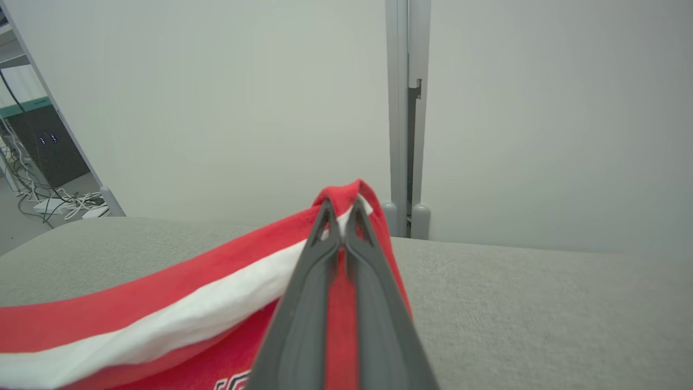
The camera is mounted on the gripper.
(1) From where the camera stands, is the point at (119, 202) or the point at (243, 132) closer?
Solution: the point at (243, 132)
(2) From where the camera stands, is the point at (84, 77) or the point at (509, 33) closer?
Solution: the point at (509, 33)
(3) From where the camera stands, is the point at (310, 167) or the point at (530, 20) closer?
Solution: the point at (530, 20)
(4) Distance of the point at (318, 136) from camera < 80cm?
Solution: yes
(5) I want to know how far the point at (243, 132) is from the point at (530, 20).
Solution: approx. 57.7cm
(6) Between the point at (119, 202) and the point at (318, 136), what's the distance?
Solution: approx. 77.7cm
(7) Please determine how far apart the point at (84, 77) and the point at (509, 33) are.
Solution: approx. 95.4cm
